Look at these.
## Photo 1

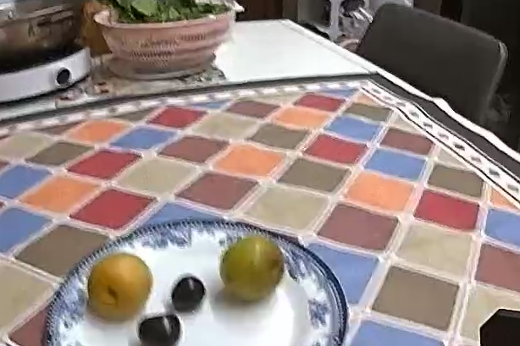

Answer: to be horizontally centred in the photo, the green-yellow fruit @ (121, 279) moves right.
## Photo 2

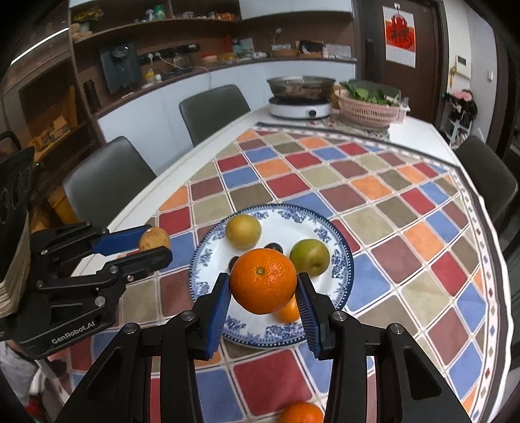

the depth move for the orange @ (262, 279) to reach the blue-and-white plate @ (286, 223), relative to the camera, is farther
